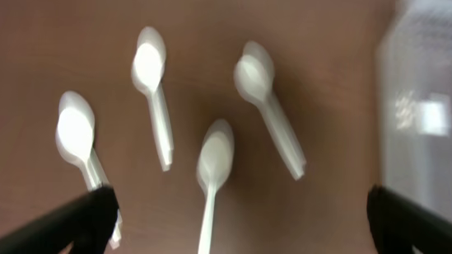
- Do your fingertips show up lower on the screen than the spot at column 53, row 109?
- Yes.
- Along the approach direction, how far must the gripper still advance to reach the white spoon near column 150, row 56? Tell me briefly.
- Still 28.3 cm.
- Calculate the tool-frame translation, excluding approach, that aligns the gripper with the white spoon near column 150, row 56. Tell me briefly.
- Move 12.0 cm to the left and 2.7 cm down.
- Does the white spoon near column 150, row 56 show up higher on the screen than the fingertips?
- Yes.
